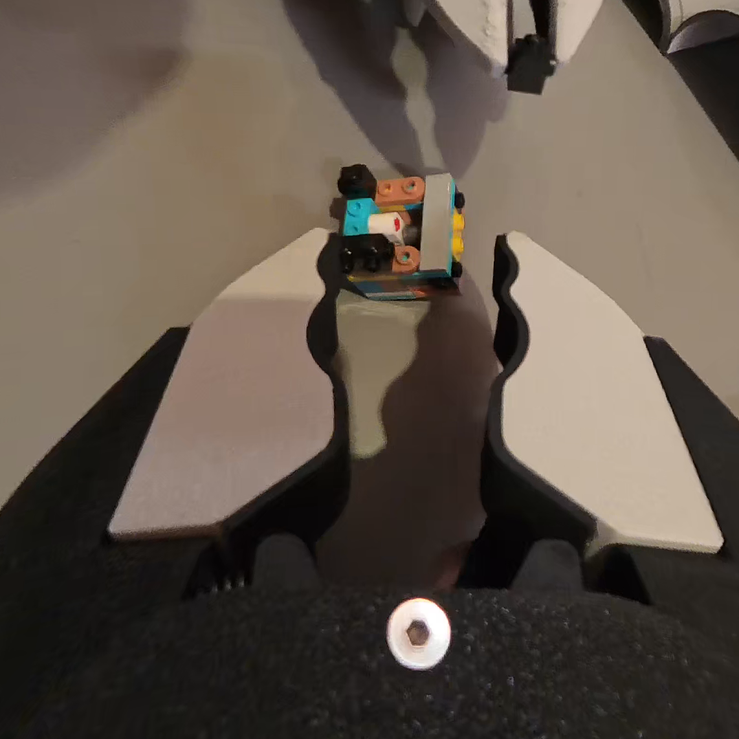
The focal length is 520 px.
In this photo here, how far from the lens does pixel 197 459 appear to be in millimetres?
76

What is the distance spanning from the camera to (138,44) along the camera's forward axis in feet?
0.631

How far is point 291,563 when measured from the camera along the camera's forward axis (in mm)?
65

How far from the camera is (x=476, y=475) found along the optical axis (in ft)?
0.545

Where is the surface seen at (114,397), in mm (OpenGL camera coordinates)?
(-38, -3, -85)

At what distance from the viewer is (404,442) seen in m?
0.167

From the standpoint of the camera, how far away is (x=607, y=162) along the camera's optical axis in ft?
0.628

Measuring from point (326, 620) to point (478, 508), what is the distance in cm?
11.5

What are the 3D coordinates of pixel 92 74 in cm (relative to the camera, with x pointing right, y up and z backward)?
(-10.3, 11.2, -18.8)

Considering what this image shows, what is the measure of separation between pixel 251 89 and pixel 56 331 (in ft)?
0.358

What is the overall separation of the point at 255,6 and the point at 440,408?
0.181m

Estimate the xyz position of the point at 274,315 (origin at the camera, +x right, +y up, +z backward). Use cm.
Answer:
(-1.7, 1.1, -9.8)

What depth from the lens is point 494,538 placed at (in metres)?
0.161

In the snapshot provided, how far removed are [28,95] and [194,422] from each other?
17.9 centimetres

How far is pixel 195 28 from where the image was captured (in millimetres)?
195

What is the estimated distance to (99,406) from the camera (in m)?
0.084
